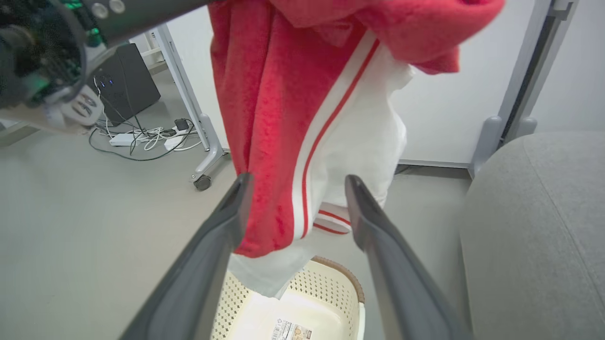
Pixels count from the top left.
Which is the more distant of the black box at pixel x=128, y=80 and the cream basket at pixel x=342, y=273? the black box
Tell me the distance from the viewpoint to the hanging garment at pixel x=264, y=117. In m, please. 0.116 m, roughly.
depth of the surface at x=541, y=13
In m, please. Estimated at 0.440 m.
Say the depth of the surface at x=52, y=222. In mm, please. It's about 890 mm away.
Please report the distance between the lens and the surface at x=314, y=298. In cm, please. 50.7 cm, roughly.
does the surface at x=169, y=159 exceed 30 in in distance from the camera yes
